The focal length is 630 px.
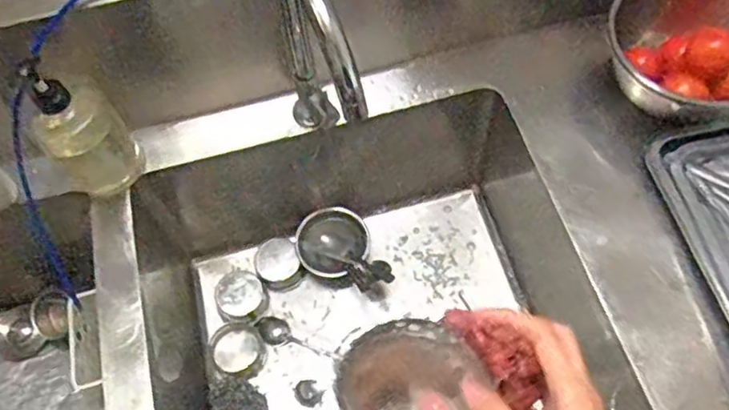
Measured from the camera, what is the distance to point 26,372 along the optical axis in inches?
39.04

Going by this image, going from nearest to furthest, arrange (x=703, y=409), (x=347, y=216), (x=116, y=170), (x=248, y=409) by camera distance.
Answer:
(x=703, y=409) < (x=116, y=170) < (x=248, y=409) < (x=347, y=216)

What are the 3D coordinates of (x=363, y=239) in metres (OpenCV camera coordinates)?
(-0.002, 0.056, 1.020)

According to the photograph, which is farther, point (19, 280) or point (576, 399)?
point (19, 280)

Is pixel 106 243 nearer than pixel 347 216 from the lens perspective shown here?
Yes

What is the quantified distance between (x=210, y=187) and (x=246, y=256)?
0.434ft

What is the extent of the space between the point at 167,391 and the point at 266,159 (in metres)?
0.398

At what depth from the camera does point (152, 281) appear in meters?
0.905

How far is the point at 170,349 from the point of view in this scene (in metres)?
0.898

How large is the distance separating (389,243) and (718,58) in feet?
1.769

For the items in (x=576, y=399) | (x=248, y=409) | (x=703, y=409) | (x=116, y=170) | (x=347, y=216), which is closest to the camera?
(x=576, y=399)

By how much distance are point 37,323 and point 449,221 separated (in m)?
0.681

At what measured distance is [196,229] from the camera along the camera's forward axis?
103.4cm

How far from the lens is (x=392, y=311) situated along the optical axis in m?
1.013

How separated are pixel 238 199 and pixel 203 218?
65mm

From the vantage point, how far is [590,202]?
77.2 centimetres

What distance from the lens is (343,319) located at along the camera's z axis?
995 millimetres

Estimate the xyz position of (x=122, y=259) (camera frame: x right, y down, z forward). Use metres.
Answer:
(-0.295, 0.067, 0.764)

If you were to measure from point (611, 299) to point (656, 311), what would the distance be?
49 millimetres

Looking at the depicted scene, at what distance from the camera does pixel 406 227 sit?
1.063 metres

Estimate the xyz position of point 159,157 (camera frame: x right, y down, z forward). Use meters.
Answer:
(-0.278, -0.065, 0.848)

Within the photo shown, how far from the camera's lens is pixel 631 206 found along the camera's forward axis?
770mm

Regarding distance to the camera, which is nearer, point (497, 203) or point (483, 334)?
point (483, 334)
